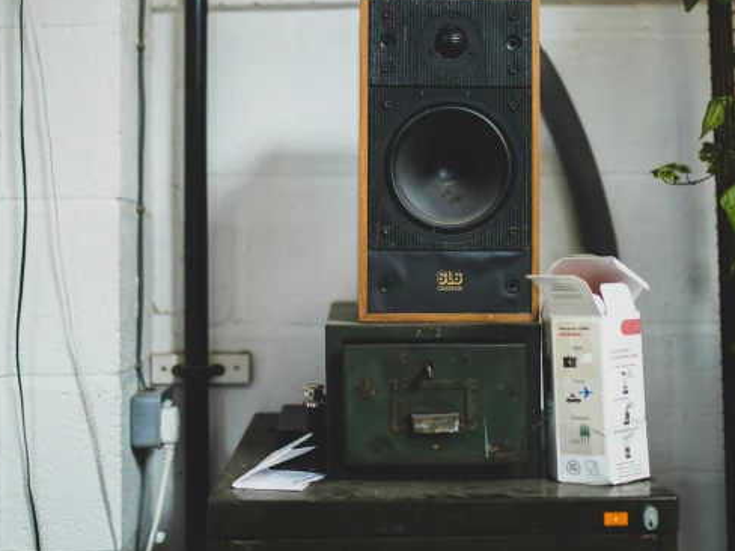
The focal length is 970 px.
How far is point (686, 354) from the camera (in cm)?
139.3
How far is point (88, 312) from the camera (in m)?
1.230
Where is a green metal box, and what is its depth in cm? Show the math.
Location: (433, 398)
Endpoints: (326, 387), (539, 407)
Span in the image = √((539 - 326)² + (407 - 387)²) = 214 px
Real span ≈ 22.3 cm
Distance from the camera = focal length · real span / span in the image = 970 · 22.3 / 214 = 101.1 cm
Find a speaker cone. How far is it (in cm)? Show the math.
Location: (449, 167)
Endpoints: (389, 152), (511, 182)
Span in the image = √((511 - 389)² + (182 - 152)²) = 126 px
Real span ≈ 13.6 cm
Distance from the camera = focal length · real span / span in the image = 970 · 13.6 / 126 = 104.7 cm
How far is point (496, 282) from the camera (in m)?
1.036
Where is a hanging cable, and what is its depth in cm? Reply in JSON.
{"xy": [139, 118], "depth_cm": 134.5}
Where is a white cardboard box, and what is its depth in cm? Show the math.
Location: (594, 372)
Endpoints: (588, 258), (600, 484)
Span in the image = √((600 - 588)² + (484 - 258)²) = 226 px
Real span ≈ 23.4 cm
Distance from the camera = focal length · real span / span in the image = 970 · 23.4 / 226 = 100.4 cm
